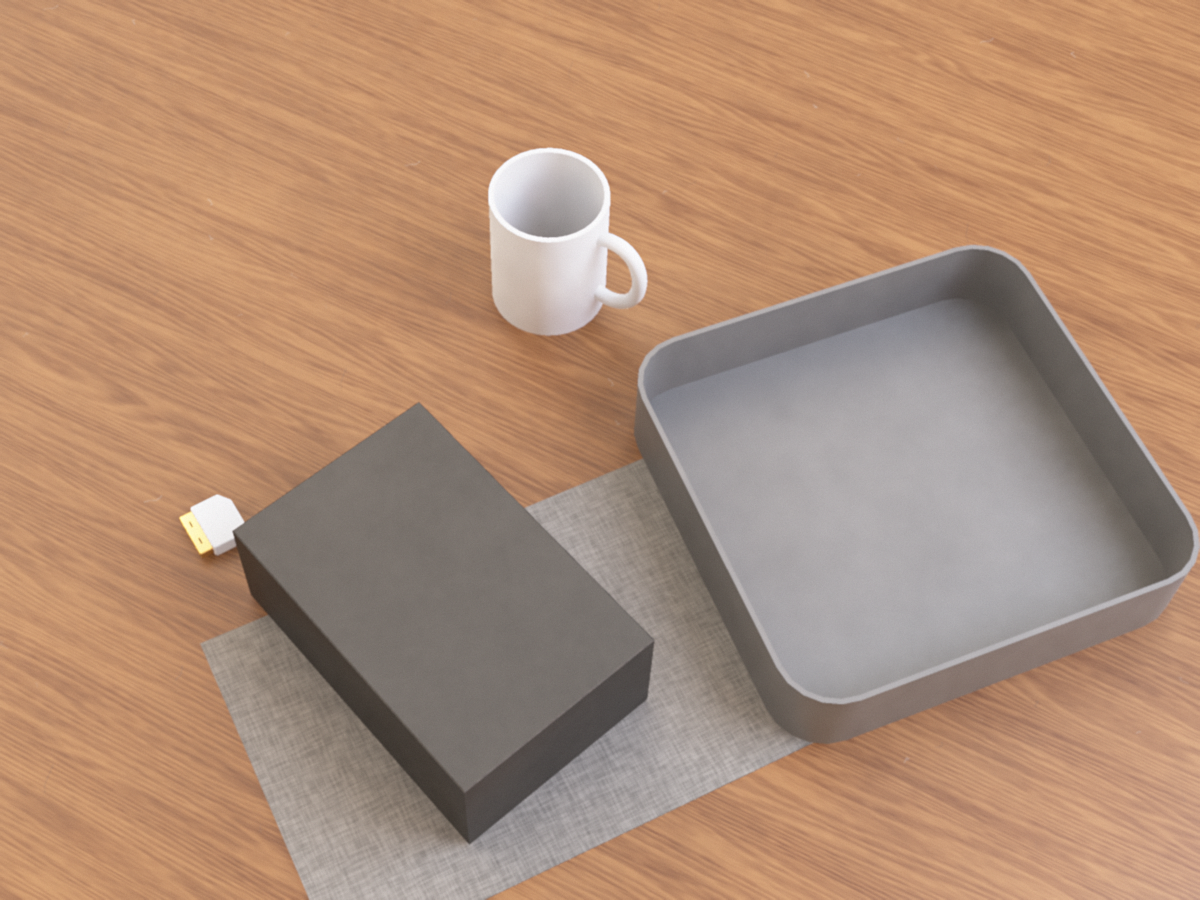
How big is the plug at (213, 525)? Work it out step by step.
True size ≈ 3.4 cm
Opposite edges: (191, 539), (237, 512)
Apparent size = sqrt((237 - 191)^2 + (539 - 512)^2) = 53 px
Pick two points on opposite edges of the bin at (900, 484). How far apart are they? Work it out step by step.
True size ≈ 29.6 cm
Opposite edges: (695, 563), (1115, 402)
Apparent size = sqrt((1115 - 695)^2 + (563 - 402)^2) = 450 px
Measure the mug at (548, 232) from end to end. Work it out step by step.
True size ≈ 12.6 cm
Opposite edges: (517, 156), (585, 323)
Apparent size = sqrt((585 - 517)^2 + (323 - 156)^2) = 180 px
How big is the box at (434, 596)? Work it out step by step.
True size ≈ 23.2 cm
Opposite edges: (322, 468), (574, 757)
Apparent size = sqrt((574 - 322)^2 + (757 - 468)^2) = 383 px
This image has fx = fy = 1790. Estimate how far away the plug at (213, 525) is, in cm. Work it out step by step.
Distance = focal length * true size / apparent size = 1790 * 3.4 / 53 = 114.8 cm
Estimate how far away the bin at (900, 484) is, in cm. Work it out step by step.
Distance = focal length * true size / apparent size = 1790 * 29.6 / 450 = 117.7 cm
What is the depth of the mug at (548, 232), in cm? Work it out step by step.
Distance = focal length * true size / apparent size = 1790 * 12.6 / 180 = 125.3 cm
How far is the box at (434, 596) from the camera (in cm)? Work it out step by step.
Distance = focal length * true size / apparent size = 1790 * 23.2 / 383 = 108.4 cm
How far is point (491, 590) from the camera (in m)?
1.051
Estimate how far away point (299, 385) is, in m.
1.227
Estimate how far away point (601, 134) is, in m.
1.356
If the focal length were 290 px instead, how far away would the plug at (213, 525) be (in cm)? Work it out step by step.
Distance = focal length * true size / apparent size = 290 * 3.4 / 53 = 18.6 cm
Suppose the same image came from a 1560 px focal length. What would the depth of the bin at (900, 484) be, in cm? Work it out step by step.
Distance = focal length * true size / apparent size = 1560 * 29.6 / 450 = 102.6 cm
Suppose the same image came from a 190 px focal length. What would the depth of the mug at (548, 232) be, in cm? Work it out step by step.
Distance = focal length * true size / apparent size = 190 * 12.6 / 180 = 13.3 cm
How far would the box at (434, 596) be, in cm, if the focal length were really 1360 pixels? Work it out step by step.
Distance = focal length * true size / apparent size = 1360 * 23.2 / 383 = 82.4 cm
